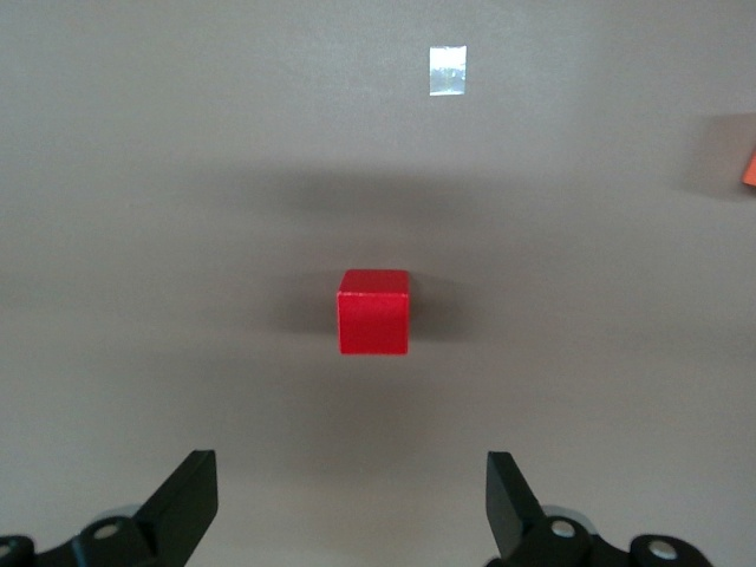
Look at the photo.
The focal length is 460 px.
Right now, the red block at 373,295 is 157 mm from the gripper tips.
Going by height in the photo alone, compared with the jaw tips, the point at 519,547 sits lower.
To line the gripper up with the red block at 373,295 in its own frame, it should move 5 mm to the right and 44 mm up.
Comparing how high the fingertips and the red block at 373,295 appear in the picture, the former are lower.
